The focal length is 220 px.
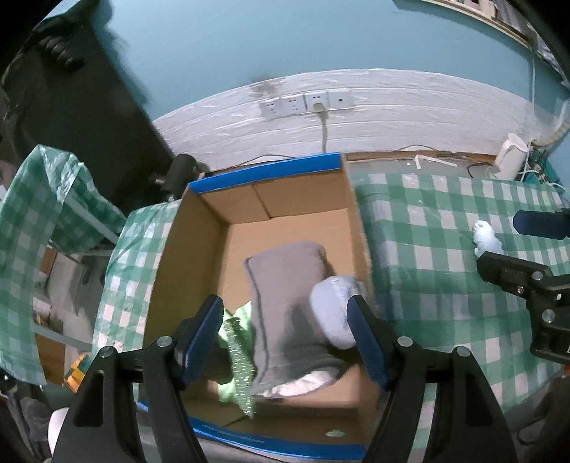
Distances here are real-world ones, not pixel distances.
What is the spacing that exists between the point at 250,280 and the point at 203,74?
0.778m

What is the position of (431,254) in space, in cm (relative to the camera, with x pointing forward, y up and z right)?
(26.1, -2.1, 21.0)

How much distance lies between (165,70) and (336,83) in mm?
648

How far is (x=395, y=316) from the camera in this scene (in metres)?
0.226

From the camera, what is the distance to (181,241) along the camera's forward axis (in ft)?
0.923

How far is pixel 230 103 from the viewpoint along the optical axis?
0.713 meters

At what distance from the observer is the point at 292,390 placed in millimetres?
184

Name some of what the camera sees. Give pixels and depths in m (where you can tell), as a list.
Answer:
- blue-edged cardboard box [200,249]: 0.317 m
- white fluffy toy [486,239]
- grey cushion [285,299]: 0.221 m
- dark cabinet [89,107]
- light green cloth [242,317]

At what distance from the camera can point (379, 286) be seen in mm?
255

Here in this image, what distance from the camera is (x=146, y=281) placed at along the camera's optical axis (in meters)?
0.382

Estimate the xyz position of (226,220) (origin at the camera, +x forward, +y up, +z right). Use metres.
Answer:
(0.378, 0.034, -0.101)

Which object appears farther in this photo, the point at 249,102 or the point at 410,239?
the point at 249,102

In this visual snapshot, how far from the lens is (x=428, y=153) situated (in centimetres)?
79.3

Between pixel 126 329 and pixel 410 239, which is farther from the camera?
pixel 126 329

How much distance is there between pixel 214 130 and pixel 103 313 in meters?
0.809

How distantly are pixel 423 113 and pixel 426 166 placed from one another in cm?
24.9

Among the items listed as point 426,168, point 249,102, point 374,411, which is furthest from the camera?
point 426,168

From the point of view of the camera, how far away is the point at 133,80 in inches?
21.91
